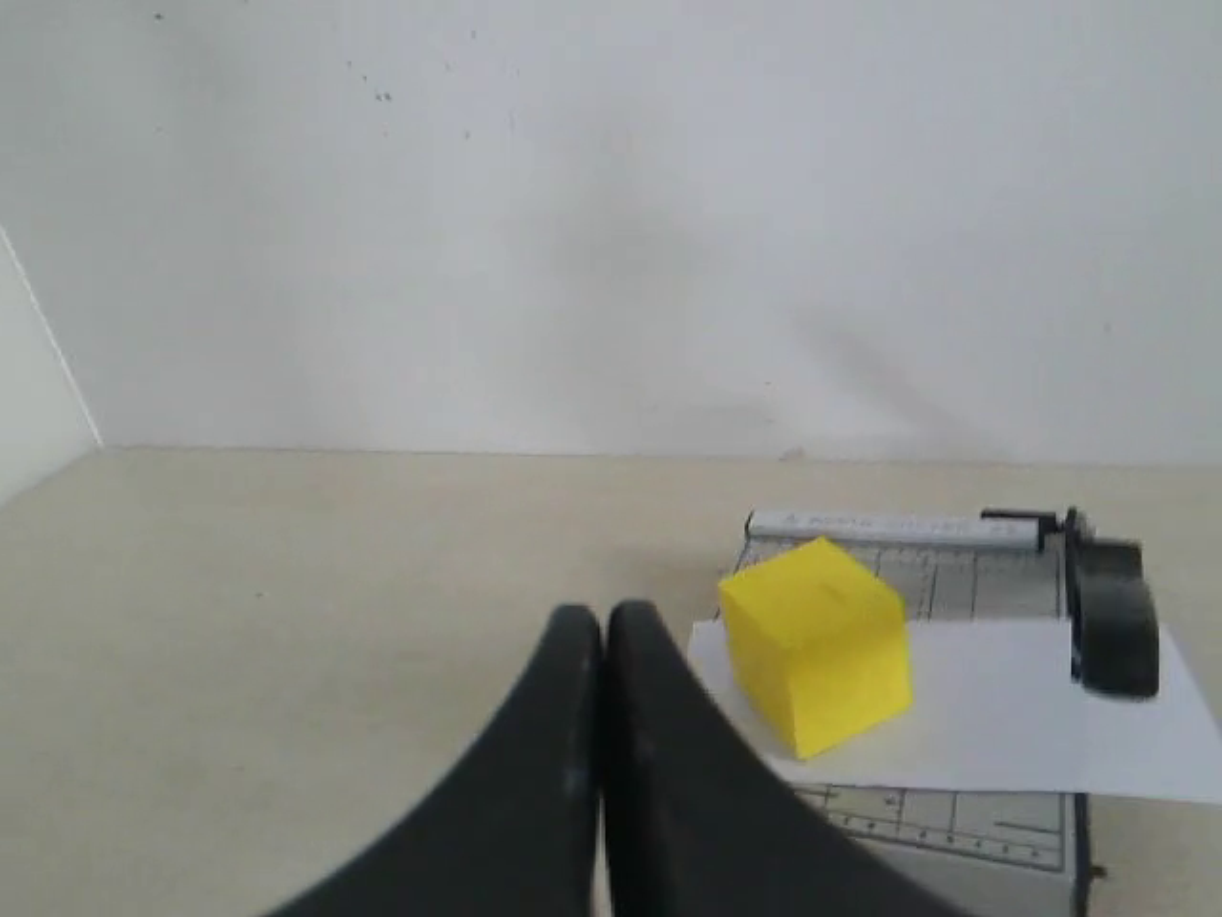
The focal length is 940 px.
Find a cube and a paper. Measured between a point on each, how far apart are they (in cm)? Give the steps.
Cube: pixel (816, 635), depth ≈ 40.0 cm
Paper: pixel (999, 721), depth ≈ 41.4 cm
Offset in the image plane ≈ 9.2 cm
Depth offset = 41.4 − 40.0 = 1.4 cm
Total distance = √(offset in the image plane² + depth offset²) = √(9.2² + 1.4²) = 9.3 cm
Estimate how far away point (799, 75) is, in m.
0.60
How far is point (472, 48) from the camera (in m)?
0.68
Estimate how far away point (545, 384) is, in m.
0.80
